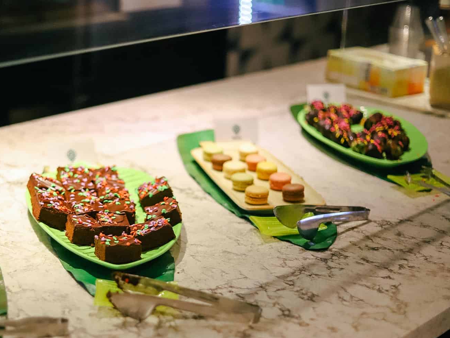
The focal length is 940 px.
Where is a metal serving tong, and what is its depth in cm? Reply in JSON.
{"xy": [150, 302], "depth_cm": 127.6}
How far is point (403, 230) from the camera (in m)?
1.512
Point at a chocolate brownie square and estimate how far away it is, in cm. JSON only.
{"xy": [117, 248], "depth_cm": 134.6}
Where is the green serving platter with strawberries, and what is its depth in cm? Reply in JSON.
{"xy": [369, 160], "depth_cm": 172.4}
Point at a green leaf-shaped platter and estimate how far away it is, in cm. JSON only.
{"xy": [89, 251], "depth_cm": 138.6}
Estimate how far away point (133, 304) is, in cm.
128.0
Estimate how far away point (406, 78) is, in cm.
213.0
